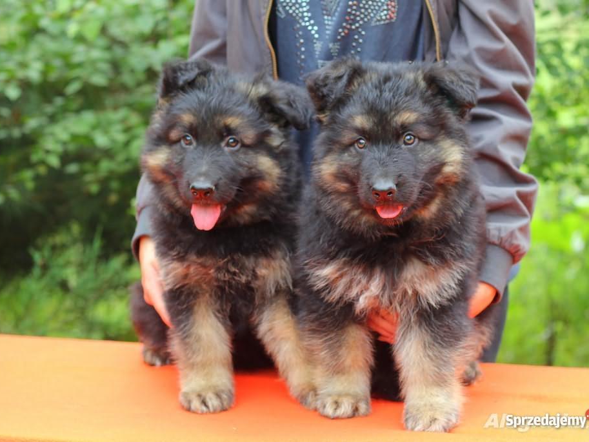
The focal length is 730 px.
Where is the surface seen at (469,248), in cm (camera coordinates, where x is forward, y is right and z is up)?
(289, 70, -11)

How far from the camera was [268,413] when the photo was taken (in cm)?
292

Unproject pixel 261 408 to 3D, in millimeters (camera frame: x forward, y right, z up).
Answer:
(2984, -135, -771)

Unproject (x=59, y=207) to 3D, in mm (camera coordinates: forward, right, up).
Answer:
(6352, -2053, 118)

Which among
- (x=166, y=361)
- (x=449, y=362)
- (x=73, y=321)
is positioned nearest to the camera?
(x=449, y=362)

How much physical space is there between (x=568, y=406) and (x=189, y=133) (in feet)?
6.39

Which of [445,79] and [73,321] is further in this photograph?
[73,321]

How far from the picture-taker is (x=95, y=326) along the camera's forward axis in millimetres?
5993

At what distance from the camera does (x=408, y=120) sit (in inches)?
109

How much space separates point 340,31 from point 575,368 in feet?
6.61

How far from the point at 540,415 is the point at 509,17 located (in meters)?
1.77

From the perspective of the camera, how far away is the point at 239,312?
322 centimetres

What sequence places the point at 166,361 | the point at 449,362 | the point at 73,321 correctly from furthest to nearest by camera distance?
1. the point at 73,321
2. the point at 166,361
3. the point at 449,362

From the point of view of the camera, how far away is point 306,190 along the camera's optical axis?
10.2ft

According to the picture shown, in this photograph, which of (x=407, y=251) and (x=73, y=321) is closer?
(x=407, y=251)

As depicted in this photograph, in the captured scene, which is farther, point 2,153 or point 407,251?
point 2,153

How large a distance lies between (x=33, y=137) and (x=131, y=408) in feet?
11.0

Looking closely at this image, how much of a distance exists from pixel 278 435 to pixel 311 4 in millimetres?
2090

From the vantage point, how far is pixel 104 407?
2941mm

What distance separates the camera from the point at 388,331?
9.83 feet

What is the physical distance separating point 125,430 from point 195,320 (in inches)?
22.8

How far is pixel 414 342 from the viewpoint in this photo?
2819 mm

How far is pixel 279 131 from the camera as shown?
3.26m
